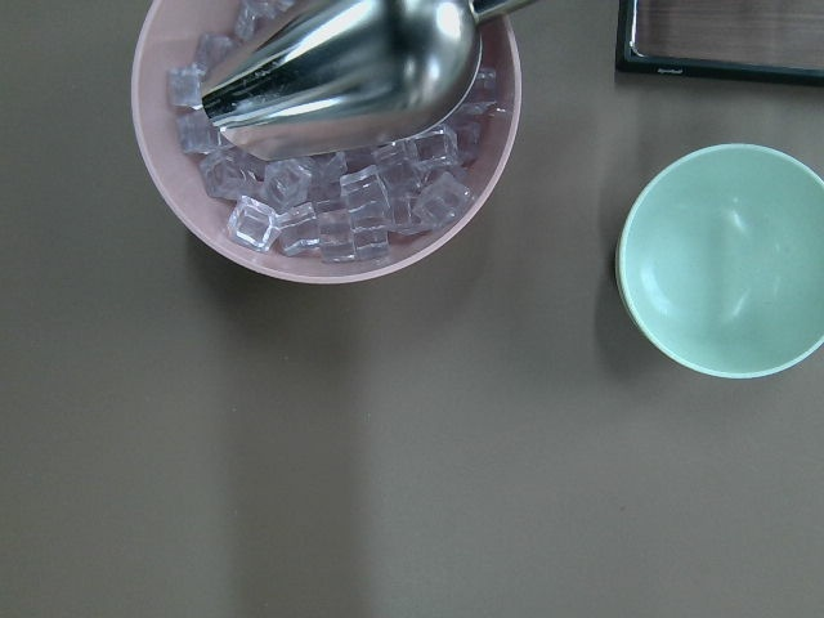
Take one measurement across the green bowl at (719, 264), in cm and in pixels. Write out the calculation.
Physical size ≈ 13.2 cm
Edges: (720, 146), (720, 376)
Size in pixels = 376 − 146 = 230 px
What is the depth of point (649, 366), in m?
0.392
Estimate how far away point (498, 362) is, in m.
0.393
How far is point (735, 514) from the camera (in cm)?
38.9
